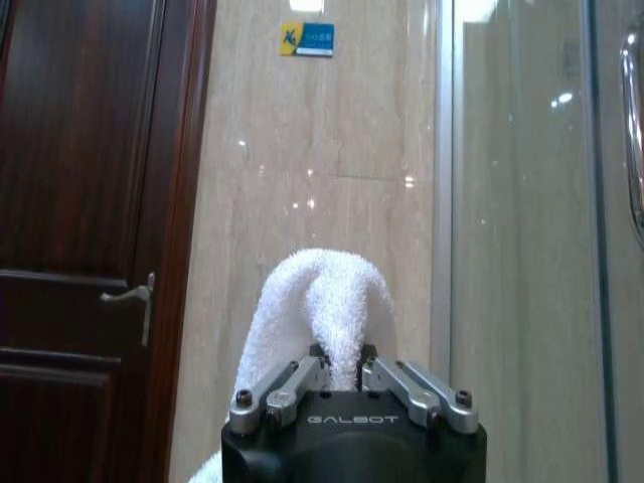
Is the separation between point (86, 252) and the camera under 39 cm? no
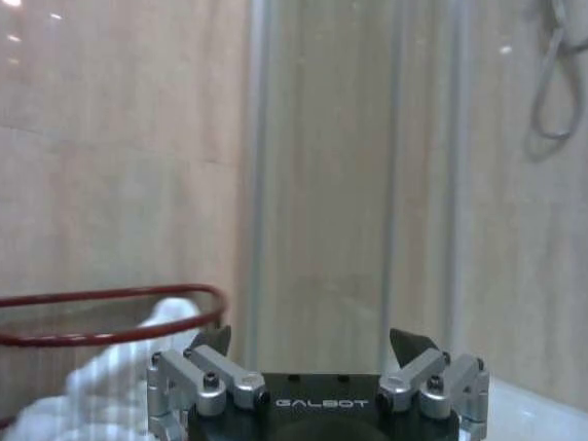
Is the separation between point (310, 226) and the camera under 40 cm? no
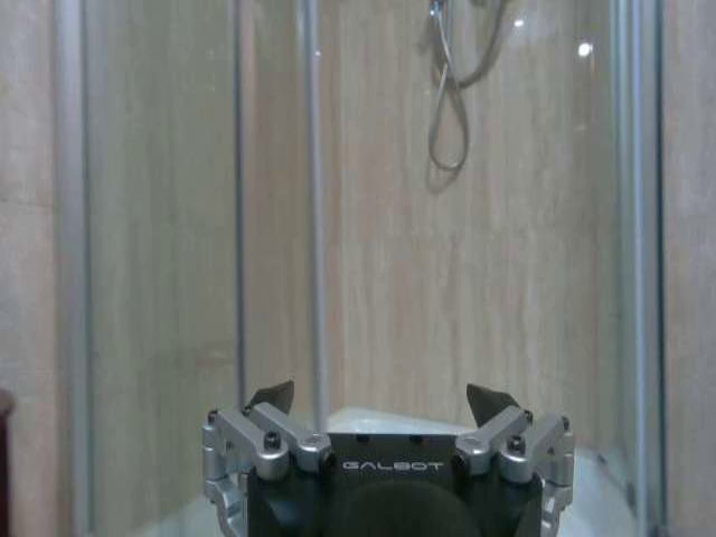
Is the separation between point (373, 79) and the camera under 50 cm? no
